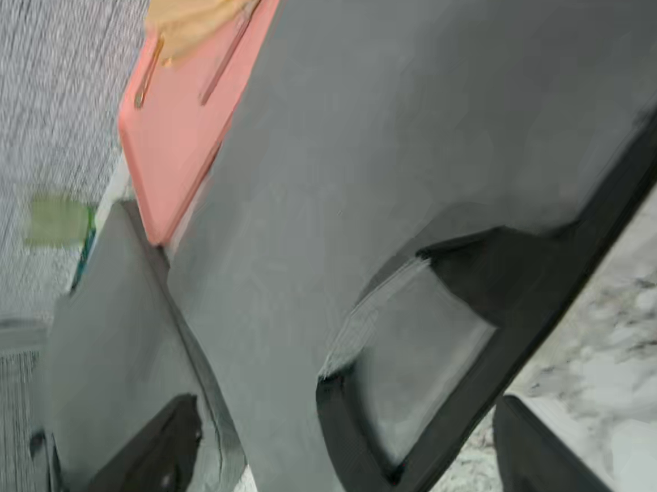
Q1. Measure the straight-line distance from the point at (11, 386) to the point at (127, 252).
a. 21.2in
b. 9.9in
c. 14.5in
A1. a

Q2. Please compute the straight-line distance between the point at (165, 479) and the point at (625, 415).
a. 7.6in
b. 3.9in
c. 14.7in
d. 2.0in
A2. a

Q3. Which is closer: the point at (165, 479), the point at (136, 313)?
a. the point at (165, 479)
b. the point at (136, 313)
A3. a

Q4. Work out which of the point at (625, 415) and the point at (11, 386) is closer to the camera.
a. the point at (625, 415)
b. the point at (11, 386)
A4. a

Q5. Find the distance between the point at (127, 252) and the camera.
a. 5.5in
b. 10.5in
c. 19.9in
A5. c

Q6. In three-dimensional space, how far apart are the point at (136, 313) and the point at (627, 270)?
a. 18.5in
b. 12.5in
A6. a

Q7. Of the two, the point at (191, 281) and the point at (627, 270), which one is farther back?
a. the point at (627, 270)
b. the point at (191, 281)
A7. b

